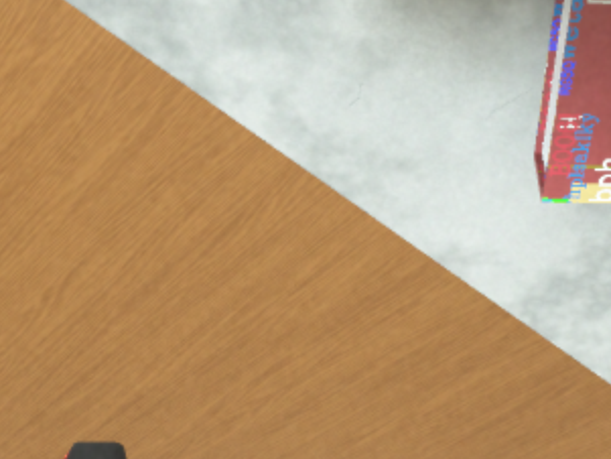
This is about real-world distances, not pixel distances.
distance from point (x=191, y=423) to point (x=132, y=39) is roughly 1.6 m
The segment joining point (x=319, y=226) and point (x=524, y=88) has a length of 1.1 m.
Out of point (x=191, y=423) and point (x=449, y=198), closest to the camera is point (x=449, y=198).
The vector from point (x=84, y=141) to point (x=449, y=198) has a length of 1.1 m.
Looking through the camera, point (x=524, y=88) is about 0.2 m away.
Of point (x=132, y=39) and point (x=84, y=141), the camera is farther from point (x=84, y=141).
